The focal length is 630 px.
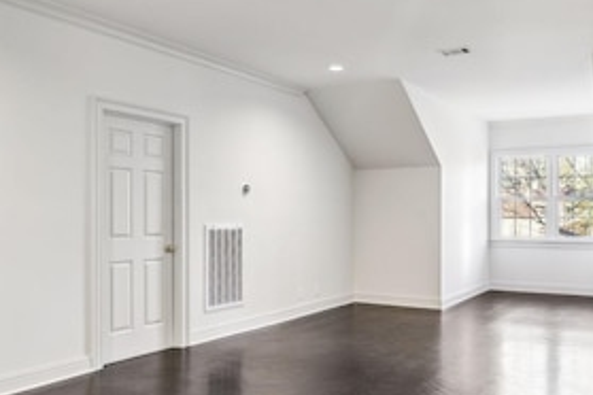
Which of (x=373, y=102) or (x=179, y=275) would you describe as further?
(x=373, y=102)

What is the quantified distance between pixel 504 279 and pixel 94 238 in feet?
21.5

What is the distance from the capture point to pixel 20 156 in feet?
14.7

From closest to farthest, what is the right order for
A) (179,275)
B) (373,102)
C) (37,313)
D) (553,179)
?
1. (37,313)
2. (179,275)
3. (373,102)
4. (553,179)

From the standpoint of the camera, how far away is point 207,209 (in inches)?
236

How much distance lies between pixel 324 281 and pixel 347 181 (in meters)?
1.41

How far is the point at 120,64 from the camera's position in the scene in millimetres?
5187

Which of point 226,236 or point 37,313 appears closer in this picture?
point 37,313

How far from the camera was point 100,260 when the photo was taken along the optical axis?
501cm

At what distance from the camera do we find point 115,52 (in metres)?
5.15

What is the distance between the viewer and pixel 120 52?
17.0 feet

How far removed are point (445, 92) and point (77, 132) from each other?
4.27m

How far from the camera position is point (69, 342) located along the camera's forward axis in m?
4.77

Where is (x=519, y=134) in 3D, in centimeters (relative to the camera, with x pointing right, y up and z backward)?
(343, 95, -929)

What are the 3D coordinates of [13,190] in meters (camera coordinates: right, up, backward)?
(-1.89, 0.04, -4.45)

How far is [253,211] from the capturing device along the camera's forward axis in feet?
21.7

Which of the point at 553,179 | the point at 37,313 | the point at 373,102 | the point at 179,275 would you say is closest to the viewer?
the point at 37,313

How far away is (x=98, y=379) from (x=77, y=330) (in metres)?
0.40

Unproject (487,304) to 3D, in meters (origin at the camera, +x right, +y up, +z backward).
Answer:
(2.54, -1.42, -7.99)

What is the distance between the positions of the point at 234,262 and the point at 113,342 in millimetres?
1523

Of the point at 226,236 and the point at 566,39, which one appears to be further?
the point at 226,236

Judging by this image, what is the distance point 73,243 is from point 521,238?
6.71 metres

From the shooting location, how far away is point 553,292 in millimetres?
8869
